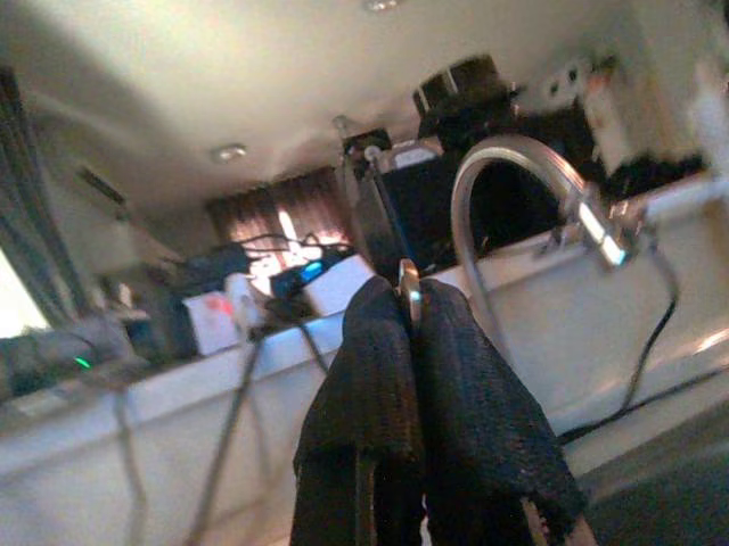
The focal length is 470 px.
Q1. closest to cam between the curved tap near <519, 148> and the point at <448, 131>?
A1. The curved tap near <519, 148>

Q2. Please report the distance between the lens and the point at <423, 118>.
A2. 70.3 centimetres

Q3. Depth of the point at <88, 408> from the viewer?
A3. 40.2 centimetres

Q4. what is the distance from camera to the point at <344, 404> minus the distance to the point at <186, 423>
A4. -36.6 centimetres

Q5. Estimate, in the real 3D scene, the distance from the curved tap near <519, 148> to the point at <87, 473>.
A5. 46.0 centimetres

